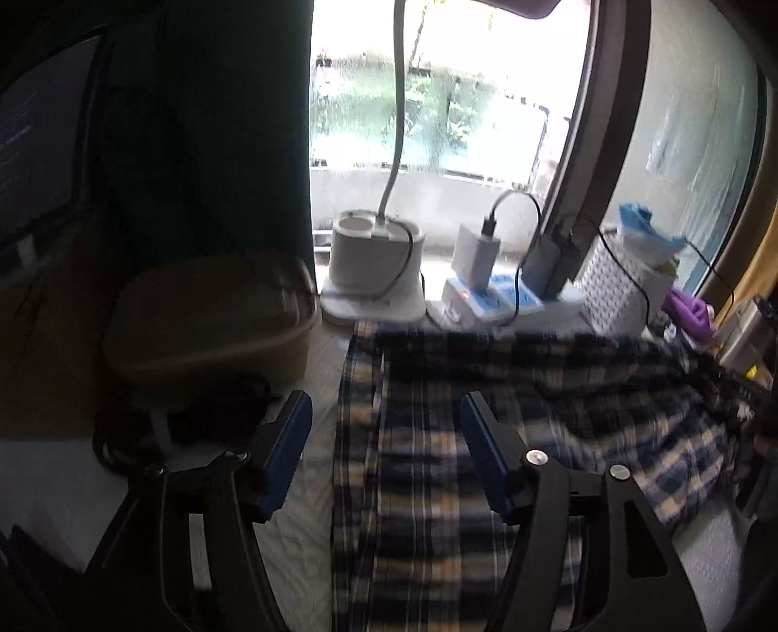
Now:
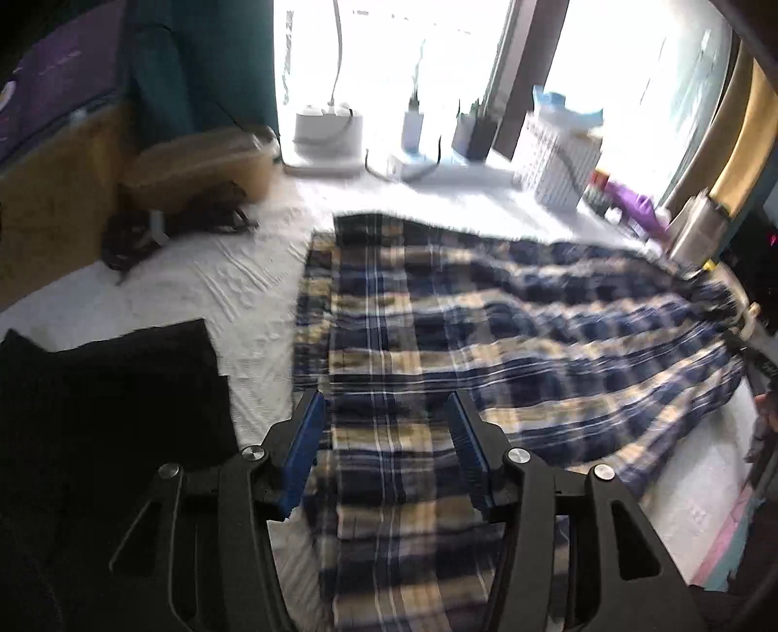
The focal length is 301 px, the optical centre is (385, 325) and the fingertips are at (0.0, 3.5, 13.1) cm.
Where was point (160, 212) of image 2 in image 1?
[164, 412]
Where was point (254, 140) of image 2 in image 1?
[283, 301]
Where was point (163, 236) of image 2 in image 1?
[169, 442]
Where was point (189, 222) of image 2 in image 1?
[203, 428]
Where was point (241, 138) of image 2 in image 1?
[266, 296]
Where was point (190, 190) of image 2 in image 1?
[203, 384]
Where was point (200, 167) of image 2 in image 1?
[215, 355]
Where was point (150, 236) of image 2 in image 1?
[152, 439]
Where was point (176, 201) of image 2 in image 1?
[183, 394]
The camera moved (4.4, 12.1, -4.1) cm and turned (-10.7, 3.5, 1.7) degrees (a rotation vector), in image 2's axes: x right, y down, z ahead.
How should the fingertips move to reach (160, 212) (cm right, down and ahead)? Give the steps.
Same point in image 1: (164, 412)
Lens distortion: too large to triangulate
Depth ≈ 18.3 cm
Right of the camera ≈ -18.6 cm
Down from the camera ≈ -9.4 cm
From the fingertips = (right, down, depth) − fingertips = (-18.6, -9.4, 18.3) − (0.0, 3.5, 13.1) = (-18.6, -12.9, 5.2) cm
Between the fingers? no
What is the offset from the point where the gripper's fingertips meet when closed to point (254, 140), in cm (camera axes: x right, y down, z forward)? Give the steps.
Same point in image 1: (283, 301)
Lens distortion: too large to triangulate
Depth ≈ 21.7 cm
Right of the camera ≈ -12.0 cm
Down from the camera ≈ -16.9 cm
From the fingertips = (right, down, depth) − fingertips = (-12.0, -16.9, 21.7) − (0.0, 3.5, 13.1) = (-12.0, -20.4, 8.6) cm
Between the fingers? no
